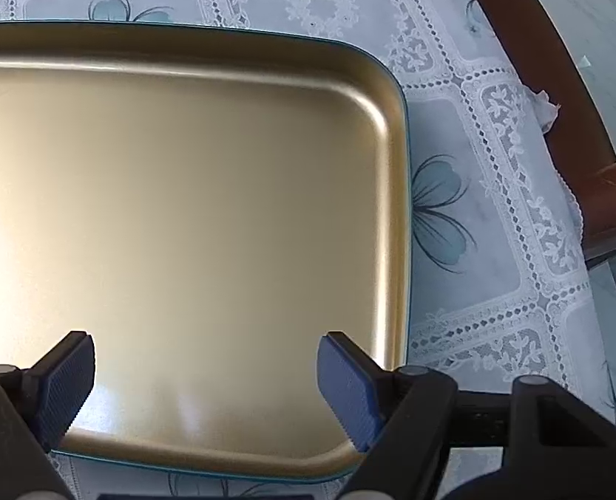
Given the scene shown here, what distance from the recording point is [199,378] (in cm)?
23.7

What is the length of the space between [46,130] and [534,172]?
0.264 meters

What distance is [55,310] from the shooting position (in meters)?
0.236

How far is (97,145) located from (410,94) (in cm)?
17.1

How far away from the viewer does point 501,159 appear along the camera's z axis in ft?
0.951

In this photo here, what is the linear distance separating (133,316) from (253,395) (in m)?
0.065

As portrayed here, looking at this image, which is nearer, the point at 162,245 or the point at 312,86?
the point at 162,245

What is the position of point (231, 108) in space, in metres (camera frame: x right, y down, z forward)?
(-0.038, -0.073, 0.275)

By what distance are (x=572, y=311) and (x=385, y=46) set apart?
0.592 feet

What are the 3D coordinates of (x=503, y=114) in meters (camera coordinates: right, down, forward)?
(0.114, -0.074, 0.296)

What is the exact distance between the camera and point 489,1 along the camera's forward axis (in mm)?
729

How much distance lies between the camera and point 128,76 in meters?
0.273

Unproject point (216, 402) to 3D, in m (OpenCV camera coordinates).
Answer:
(-0.039, 0.068, 0.235)

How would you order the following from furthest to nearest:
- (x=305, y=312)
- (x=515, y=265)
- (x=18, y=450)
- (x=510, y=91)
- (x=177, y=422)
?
(x=510, y=91)
(x=515, y=265)
(x=305, y=312)
(x=177, y=422)
(x=18, y=450)

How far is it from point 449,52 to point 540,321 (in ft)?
0.531

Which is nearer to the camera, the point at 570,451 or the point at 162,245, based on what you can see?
the point at 570,451

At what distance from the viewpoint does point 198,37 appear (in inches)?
10.19

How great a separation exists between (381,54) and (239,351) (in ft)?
0.600

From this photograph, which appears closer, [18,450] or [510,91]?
[18,450]

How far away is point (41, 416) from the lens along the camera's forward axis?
91mm

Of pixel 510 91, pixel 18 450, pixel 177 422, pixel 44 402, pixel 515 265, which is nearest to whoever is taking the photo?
pixel 18 450

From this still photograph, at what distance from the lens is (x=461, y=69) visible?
1.003 ft

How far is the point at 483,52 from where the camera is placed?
12.18 inches
